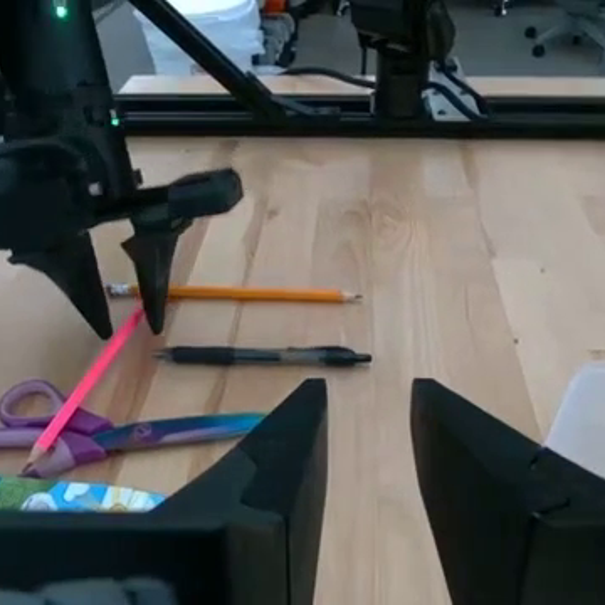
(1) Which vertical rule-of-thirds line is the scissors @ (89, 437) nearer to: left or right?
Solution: left
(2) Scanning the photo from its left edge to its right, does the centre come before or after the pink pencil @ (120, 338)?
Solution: after
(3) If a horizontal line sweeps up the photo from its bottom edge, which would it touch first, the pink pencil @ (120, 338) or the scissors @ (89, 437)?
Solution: the scissors
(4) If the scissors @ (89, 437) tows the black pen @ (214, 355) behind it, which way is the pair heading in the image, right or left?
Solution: left
